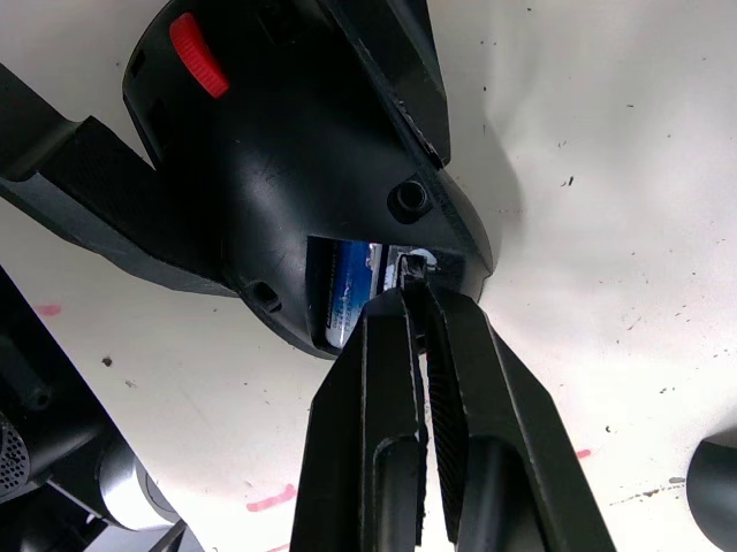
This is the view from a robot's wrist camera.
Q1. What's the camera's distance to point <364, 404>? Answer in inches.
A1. Looks like 2.5 in.

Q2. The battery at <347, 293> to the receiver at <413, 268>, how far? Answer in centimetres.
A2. They're about 1.8 cm apart.

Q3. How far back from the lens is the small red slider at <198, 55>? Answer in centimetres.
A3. Its depth is about 9.4 cm.

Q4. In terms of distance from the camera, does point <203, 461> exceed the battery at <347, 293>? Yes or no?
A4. Yes

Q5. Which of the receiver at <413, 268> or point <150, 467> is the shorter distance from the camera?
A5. Going with the receiver at <413, 268>.

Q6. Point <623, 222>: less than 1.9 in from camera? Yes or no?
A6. No

